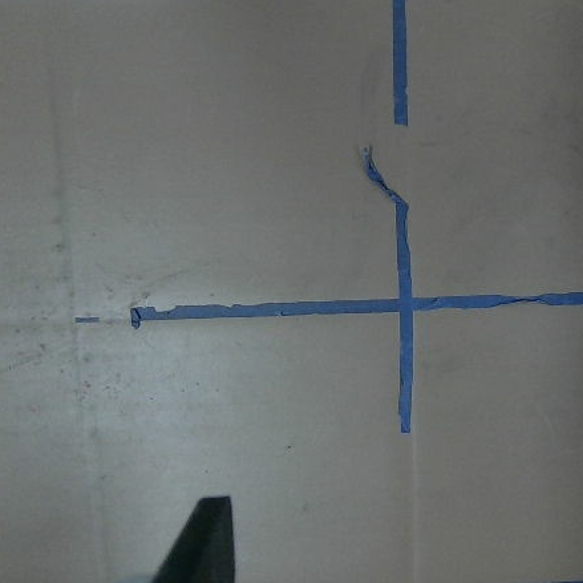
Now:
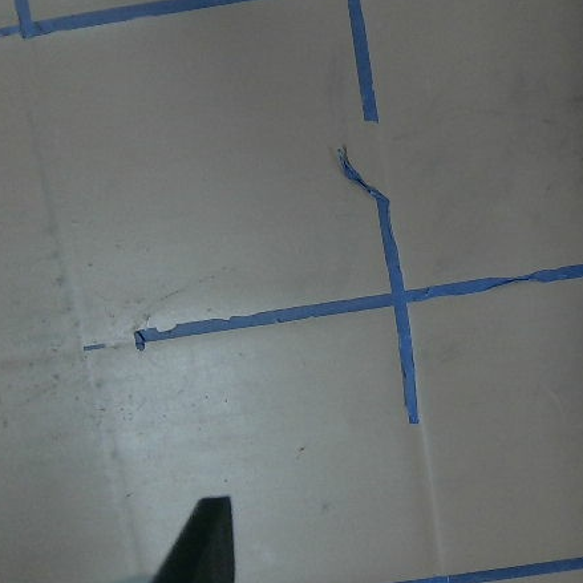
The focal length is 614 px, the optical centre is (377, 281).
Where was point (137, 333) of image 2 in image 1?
[134, 311]
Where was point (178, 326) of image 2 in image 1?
[178, 307]
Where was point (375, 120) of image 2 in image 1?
[404, 124]
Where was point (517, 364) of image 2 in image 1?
[514, 384]
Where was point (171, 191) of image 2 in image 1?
[189, 170]
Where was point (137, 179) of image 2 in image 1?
[154, 153]
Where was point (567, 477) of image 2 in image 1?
[550, 501]
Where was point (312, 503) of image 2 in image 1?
[293, 503]
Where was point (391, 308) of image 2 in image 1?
[396, 314]
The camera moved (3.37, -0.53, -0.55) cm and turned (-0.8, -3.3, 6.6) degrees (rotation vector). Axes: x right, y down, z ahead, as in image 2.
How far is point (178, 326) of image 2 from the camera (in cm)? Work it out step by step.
In image 1: (178, 307)
Lens distortion: small
Without the rotation = (178, 307) rotated by (0.8, 3.3, -6.6) degrees = (220, 318)
Parallax in x = 220 - 178 = 42 px
Pixels from centre = 220 - 377 = -157 px
Depth = (focal length * move right - pixels from centre * move ahead) / parallax = (614 * 3.37 - (-157) * (-0.55)) / 42 = (2069.18 - 86.35) / 42 = 1982.83 / 42 = 47.2 cm
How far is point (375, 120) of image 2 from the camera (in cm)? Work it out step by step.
In image 1: (404, 124)
Lens distortion: small
Without the rotation = (404, 124) rotated by (0.8, 3.3, -6.6) degrees = (421, 110)
Parallax in x = 421 - 375 = 46 px
Pixels from centre = 421 - 377 = 44 px
Depth = (focal length * move right - pixels from centre * move ahead) / parallax = (614 * 3.37 - 44 * (-0.55)) / 46 = (2069.18 - (-24.2)) / 46 = 2093.38 / 46 = 45.5 cm
